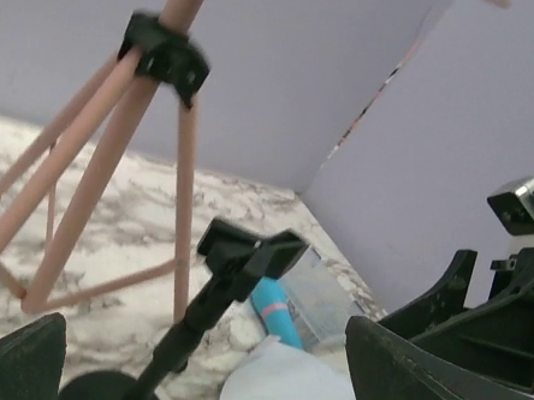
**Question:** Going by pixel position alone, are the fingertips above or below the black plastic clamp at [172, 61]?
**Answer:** below

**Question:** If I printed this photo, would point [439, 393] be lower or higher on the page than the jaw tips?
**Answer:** lower

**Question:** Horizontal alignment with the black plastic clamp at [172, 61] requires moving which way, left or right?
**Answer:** left

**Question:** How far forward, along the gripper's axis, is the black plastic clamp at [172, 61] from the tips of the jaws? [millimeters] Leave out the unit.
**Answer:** 195

